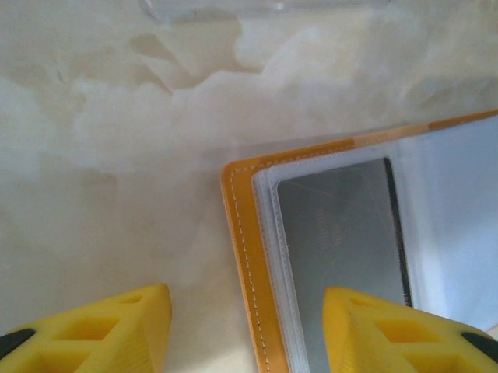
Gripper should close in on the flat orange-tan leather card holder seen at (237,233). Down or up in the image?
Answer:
up
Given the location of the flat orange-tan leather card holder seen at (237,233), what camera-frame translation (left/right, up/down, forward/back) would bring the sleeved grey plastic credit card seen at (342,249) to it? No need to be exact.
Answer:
4 centimetres left; 1 centimetre up; 1 centimetre back
